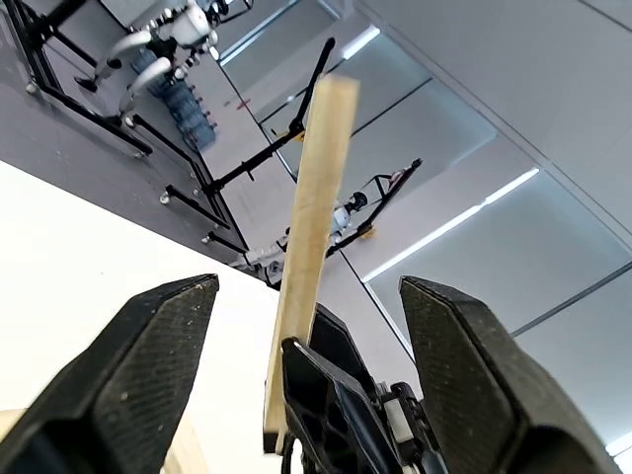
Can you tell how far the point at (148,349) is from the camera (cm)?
approximately 6.3 cm
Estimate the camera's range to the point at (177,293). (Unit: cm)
approximately 7.3 cm
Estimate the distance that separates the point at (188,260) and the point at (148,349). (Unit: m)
approximately 0.557 m
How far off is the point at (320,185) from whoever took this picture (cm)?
approximately 10.6 cm
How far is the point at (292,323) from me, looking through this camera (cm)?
approximately 11.8 cm
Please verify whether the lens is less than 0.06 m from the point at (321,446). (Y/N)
N
